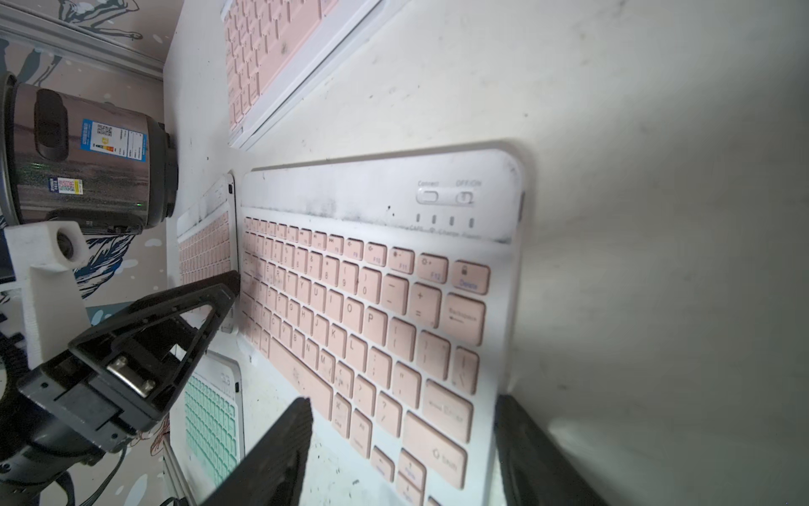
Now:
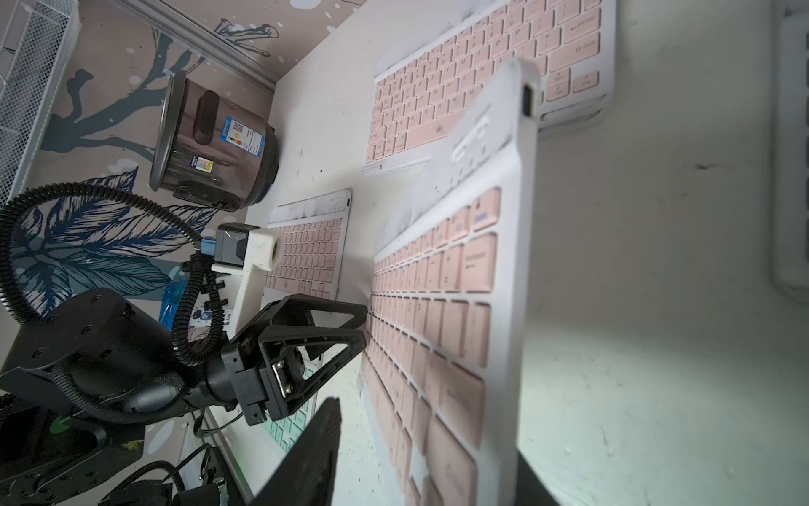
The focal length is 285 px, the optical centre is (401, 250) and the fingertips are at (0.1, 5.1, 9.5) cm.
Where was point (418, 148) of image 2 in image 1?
[270, 87]
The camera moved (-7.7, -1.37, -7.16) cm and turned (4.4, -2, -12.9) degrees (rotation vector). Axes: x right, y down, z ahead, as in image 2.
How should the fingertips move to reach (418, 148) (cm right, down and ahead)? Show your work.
In image 1: (270, 87)
Lens distortion: small
Without the rotation = (270, 87) rotated by (-4.4, 2, 12.9) degrees = (322, 94)
Parallax in x = 322 - 418 = -96 px
Pixels from centre = 322 - 401 = -79 px
Depth = (focal length · move right - pixels from centre · move ahead) / parallax = (285 · (-7.7) - (-79) · (-7.16)) / (-96) = (-2194.5 - 565.64) / (-96) = -2760.14 / (-96) = 28.8 cm
Right of the camera ≈ 1.7 cm
Down from the camera ≈ -9.6 cm
Offset = (right, down, depth) - fingertips = (1.7, -9.6, 28.8) - (0.1, 5.1, 9.5) = (1.6, -14.7, 19.3) cm
Is that point where the fingertips would close? no
